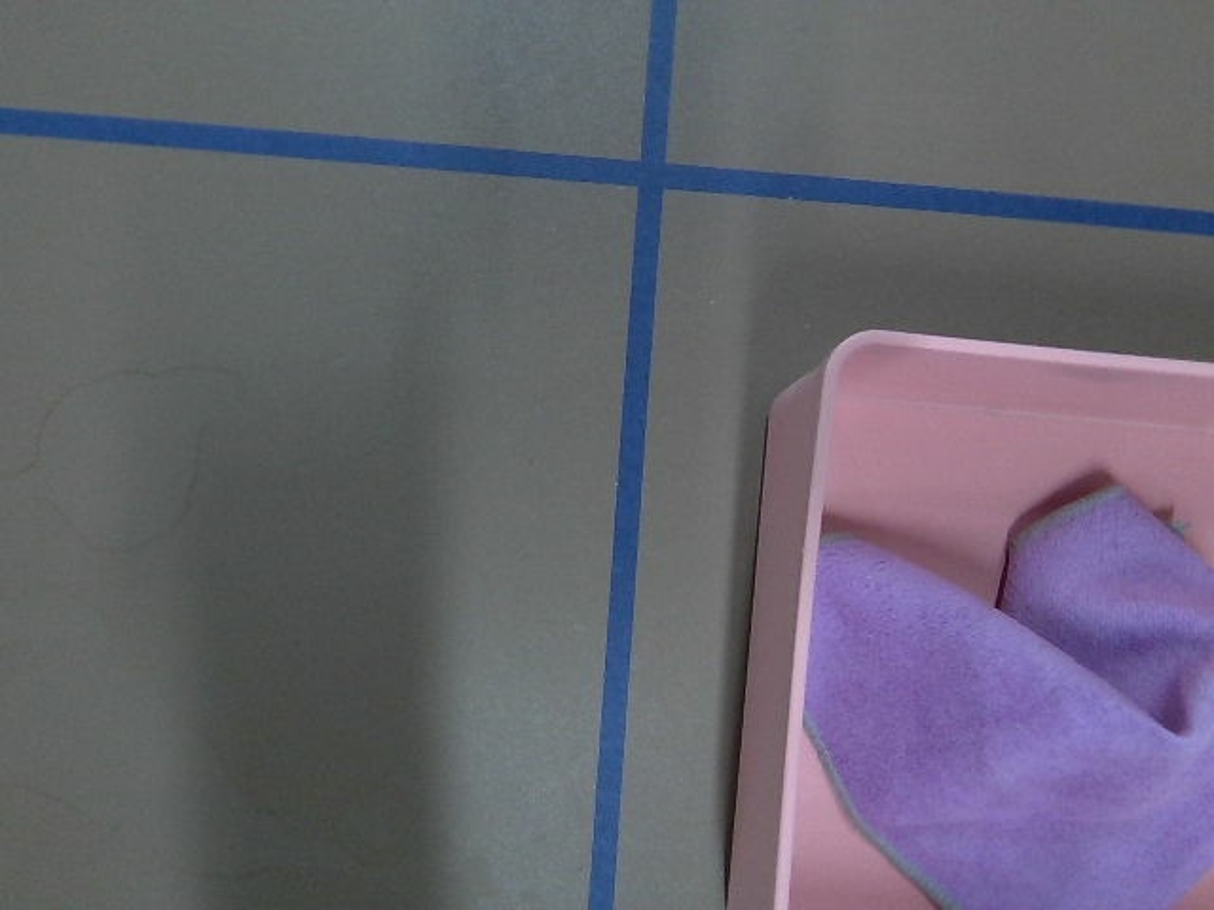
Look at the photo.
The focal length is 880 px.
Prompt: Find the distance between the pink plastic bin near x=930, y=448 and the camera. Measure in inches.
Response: It's 13.9 inches away.

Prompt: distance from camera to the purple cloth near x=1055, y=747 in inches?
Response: About 11.7 inches.

